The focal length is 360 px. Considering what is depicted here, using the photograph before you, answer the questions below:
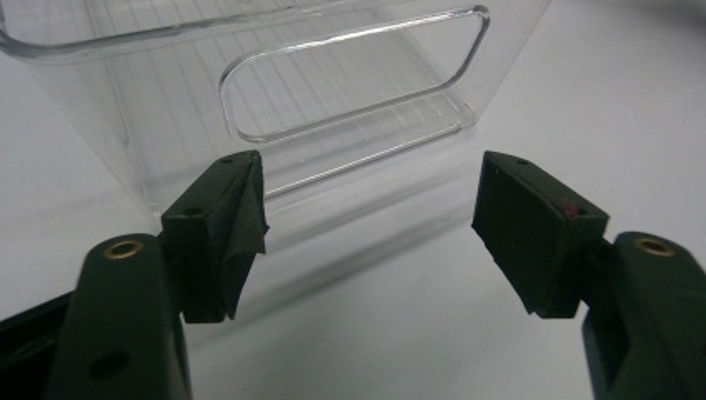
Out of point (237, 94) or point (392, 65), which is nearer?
point (237, 94)

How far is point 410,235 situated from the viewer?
147mm

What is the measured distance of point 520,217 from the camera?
87 mm

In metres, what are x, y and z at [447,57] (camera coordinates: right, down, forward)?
(0.054, -0.082, 0.207)

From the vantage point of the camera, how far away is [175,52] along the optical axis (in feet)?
0.587

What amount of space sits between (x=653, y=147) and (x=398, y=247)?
15.9cm

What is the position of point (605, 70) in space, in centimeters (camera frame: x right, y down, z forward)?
(15.6, -8.0, 22.2)

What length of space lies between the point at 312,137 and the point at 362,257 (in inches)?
2.37

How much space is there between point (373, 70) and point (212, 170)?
0.126 meters

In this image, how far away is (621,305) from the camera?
0.062 meters

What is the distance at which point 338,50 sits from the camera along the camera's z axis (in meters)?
0.195

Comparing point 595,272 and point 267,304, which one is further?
point 267,304

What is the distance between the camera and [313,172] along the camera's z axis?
155 mm

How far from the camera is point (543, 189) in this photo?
0.274 ft

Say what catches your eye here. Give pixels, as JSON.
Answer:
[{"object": "clear plastic tray", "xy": [358, 75]}]

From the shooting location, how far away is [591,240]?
75 millimetres

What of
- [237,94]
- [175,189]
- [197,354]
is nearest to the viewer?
[197,354]

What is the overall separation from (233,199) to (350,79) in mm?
123
